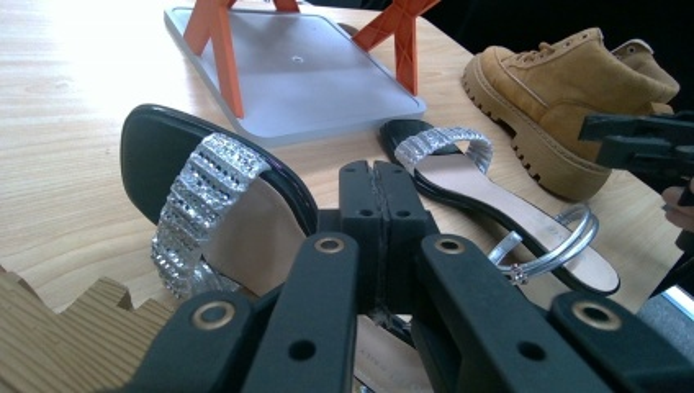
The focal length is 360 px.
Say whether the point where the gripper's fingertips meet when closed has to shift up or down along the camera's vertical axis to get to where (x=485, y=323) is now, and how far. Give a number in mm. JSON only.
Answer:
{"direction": "down", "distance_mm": 18}

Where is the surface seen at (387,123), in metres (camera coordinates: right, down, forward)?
(0.042, -0.077, 0.375)

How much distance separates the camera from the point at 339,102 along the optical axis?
39.3 centimetres

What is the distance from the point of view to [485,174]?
1.217 feet

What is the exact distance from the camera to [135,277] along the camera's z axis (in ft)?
0.68

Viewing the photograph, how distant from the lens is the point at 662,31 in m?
0.98

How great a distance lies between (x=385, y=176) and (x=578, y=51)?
1.206 feet

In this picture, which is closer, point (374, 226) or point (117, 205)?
point (374, 226)

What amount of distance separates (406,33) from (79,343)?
0.44m

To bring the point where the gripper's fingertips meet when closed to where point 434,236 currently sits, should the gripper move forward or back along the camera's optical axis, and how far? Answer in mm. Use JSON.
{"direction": "back", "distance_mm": 30}

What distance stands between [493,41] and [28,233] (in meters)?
1.60

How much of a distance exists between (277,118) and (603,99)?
1.067 feet

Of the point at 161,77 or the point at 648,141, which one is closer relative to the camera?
the point at 648,141

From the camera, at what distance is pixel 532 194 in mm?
401

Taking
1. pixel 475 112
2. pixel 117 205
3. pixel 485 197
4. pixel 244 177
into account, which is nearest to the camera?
pixel 244 177

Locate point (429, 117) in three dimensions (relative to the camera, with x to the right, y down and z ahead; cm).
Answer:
(10.5, -10.1, 45.0)

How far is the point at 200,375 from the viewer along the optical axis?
4.8 centimetres

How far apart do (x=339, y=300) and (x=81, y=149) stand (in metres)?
0.28

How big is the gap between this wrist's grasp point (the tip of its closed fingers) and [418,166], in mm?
244

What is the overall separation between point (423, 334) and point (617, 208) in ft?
1.58

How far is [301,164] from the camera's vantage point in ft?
1.05

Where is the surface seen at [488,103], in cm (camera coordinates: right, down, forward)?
(19.8, -12.9, 49.4)

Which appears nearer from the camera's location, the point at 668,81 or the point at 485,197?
the point at 485,197

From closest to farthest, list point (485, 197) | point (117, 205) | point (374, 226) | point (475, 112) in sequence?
point (374, 226) < point (117, 205) < point (485, 197) < point (475, 112)

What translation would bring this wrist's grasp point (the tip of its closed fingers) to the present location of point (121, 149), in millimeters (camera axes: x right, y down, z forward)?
(-124, -26, 67)

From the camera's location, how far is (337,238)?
8.1 cm

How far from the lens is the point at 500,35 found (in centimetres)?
141.3
